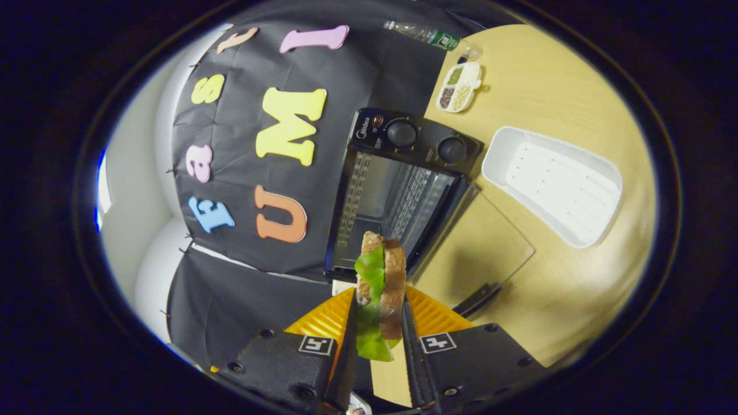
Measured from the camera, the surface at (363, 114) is one hundred ninety-three millimetres away.
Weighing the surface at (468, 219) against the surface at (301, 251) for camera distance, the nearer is the surface at (468, 219).
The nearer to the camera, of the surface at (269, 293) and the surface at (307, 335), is the surface at (307, 335).
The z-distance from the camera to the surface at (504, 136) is one hundred seventy-five millimetres.
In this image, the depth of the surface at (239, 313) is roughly seven hundred eighty-nine millimetres.
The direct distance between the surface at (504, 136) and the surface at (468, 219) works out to one hundred forty-seven millimetres.
